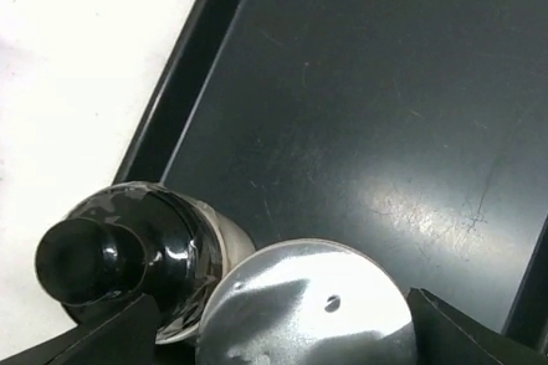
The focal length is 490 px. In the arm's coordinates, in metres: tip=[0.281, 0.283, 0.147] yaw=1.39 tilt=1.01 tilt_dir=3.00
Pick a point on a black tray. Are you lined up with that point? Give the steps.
Black tray: at (420, 102)
Spot straight below the gripper: (280, 303)
Error right in the picture ≈ 0.070 m
Error up in the picture ≈ 0.114 m
Picture right, in the arm's axes = (cos(yaw), sin(yaw)) = (cos(1.39), sin(1.39)) = (0.180, 0.984)
Picture up, in the arm's axes = (-sin(yaw), cos(yaw)) = (-0.984, 0.180)
Move = error right × picture right + error up × picture up = 0.070 × (0.180, 0.984) + 0.114 × (-0.984, 0.180) = (-0.100, 0.089) m
Target = tip + move = (0.281, 0.283) + (-0.100, 0.089) = (0.181, 0.372) m
Length of the move = √((-0.100)² + 0.089²) = 0.134 m
Lined up (within 0.02 m)? 0.134 ≥ 0.02, so no
